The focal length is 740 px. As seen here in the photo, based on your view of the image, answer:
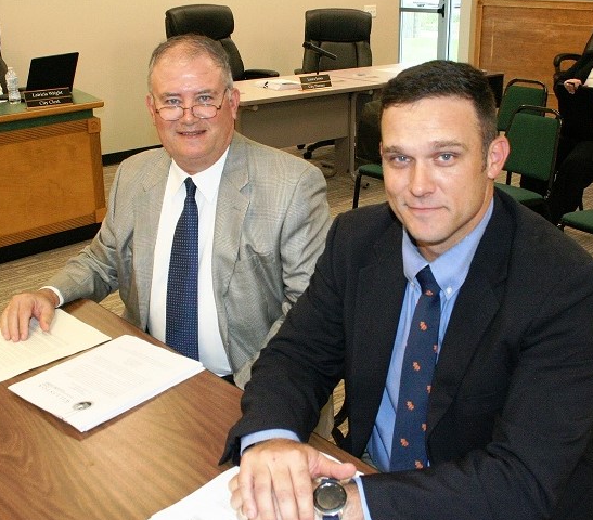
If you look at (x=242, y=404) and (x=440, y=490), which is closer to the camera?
(x=440, y=490)

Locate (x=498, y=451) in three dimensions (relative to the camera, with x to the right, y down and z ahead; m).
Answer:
(0.31, 0.29, 1.14)

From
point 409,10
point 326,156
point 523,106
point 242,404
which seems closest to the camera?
point 242,404

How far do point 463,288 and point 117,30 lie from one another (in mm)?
5410

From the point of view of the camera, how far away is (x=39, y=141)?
164 inches

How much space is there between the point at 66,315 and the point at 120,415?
0.49m

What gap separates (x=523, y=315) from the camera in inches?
47.1

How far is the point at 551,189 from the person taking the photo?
4102 millimetres

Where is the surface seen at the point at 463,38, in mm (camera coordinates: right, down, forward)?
(1935, -2570, 8557)

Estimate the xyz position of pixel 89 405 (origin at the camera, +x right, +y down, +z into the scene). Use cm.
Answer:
(-39, 27, 139)

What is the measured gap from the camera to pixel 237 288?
190cm

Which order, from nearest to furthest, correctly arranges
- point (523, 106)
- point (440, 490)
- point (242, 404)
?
point (440, 490) → point (242, 404) → point (523, 106)

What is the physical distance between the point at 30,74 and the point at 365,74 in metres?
2.90

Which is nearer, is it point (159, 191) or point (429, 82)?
point (429, 82)

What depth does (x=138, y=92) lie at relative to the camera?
6.34 m

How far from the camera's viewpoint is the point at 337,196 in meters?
5.46

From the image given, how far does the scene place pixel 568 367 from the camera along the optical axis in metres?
1.16

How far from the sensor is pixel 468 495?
3.57ft

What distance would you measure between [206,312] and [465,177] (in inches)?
35.2

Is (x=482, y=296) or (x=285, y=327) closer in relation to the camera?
(x=482, y=296)

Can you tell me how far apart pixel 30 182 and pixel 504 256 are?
348cm

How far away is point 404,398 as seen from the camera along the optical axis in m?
1.37

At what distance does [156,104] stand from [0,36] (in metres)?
4.05
